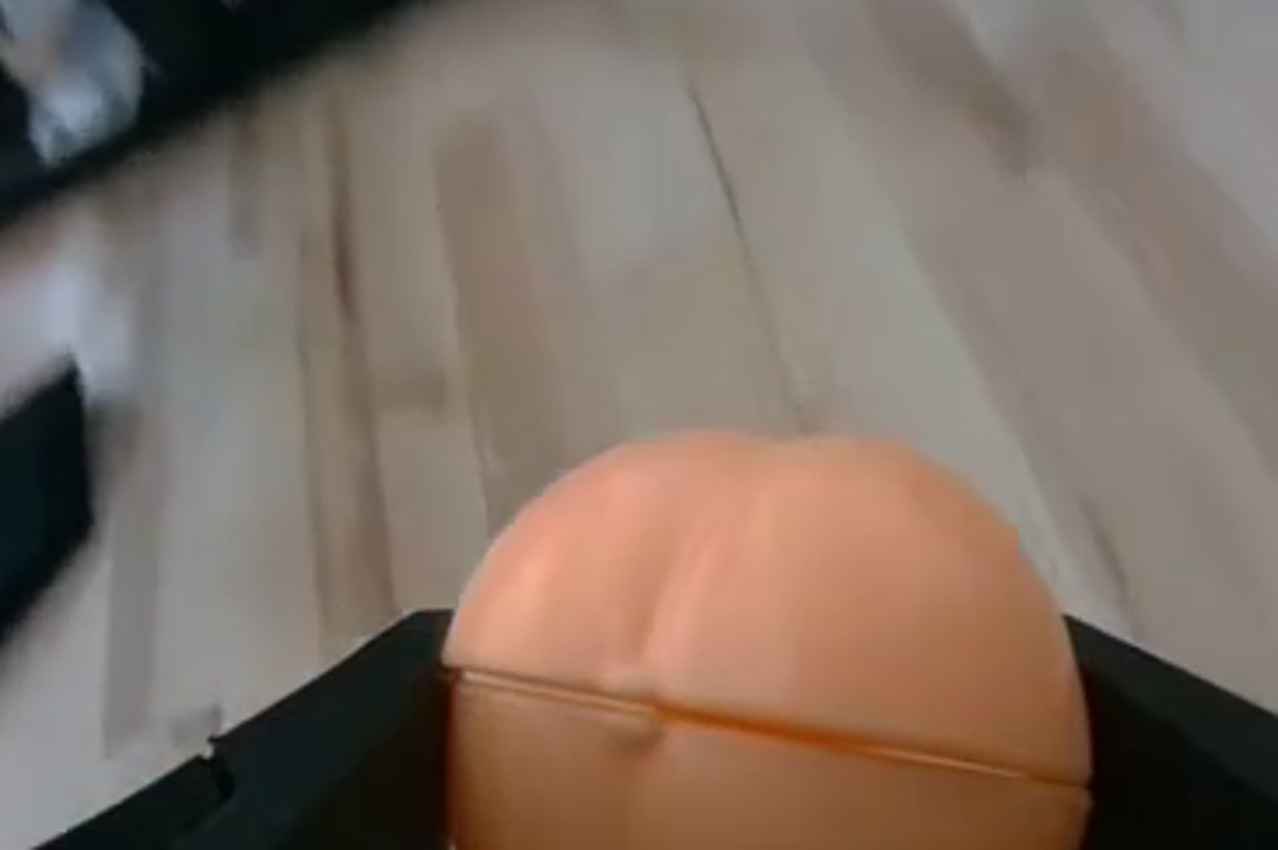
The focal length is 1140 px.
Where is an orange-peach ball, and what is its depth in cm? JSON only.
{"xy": [758, 743], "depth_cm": 7.6}
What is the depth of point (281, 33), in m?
0.447
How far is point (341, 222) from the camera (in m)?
0.379
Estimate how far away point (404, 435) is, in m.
0.321
